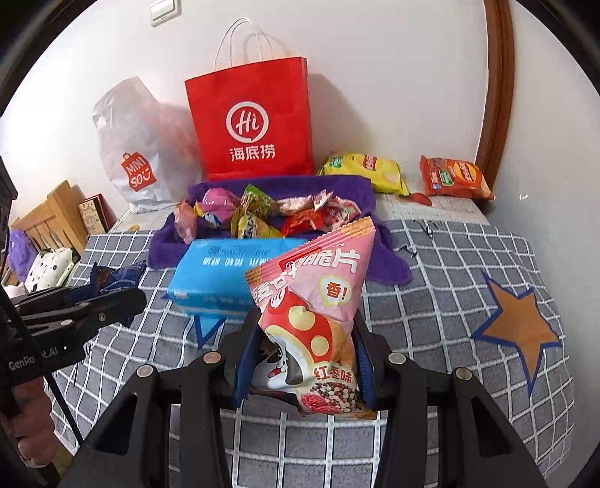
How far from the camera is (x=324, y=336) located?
7.9 cm

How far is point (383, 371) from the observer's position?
71 mm

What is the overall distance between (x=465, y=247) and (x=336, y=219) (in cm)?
22.6

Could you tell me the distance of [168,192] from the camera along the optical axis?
442 millimetres

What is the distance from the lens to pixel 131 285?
0.128m

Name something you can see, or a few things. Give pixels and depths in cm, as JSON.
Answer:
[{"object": "pink crisp bag", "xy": [315, 323], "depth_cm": 8.1}]

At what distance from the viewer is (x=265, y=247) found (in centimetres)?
25.7

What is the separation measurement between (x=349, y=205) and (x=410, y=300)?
0.179m

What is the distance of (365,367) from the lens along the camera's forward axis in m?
0.076

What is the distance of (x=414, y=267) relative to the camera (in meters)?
0.292

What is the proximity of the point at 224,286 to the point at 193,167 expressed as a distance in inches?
14.23

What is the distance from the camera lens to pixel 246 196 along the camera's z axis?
0.351 metres

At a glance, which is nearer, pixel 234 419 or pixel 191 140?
pixel 234 419

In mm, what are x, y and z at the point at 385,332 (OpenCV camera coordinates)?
(89, 85, 234)

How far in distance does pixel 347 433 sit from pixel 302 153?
0.434 m

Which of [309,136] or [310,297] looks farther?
[309,136]

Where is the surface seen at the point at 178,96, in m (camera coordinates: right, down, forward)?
(-0.308, -0.386, 0.402)

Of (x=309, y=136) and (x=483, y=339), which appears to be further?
(x=309, y=136)
